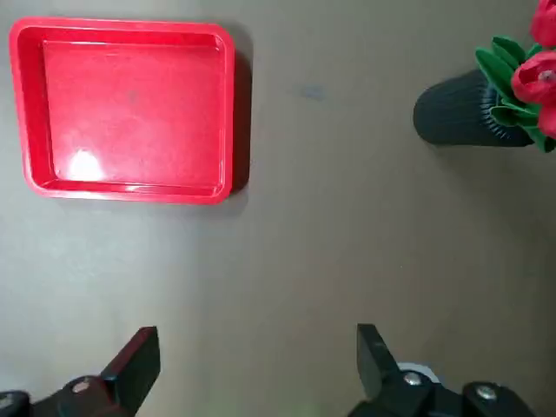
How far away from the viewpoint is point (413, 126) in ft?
1.728

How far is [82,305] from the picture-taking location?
0.602 m

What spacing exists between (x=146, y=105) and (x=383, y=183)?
0.399 m

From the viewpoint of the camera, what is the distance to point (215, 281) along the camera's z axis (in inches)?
23.08

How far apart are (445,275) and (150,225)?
510 mm

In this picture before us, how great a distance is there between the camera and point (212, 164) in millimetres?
545

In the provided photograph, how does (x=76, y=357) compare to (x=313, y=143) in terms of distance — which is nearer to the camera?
(x=313, y=143)

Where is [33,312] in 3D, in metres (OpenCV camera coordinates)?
(-0.448, 0.187, 0.608)

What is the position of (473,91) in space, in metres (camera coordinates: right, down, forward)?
(0.210, -0.128, 0.359)

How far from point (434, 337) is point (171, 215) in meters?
0.509

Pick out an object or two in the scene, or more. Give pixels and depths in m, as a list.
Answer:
- tray [126,109]: 0.533 m

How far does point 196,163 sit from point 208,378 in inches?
15.65

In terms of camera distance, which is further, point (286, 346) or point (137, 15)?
point (286, 346)

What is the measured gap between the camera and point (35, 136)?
0.528 metres

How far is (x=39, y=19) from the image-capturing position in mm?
483

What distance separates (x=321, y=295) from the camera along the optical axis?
1.923 feet

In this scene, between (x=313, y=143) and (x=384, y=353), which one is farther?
(x=313, y=143)

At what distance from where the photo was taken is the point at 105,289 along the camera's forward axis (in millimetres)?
596
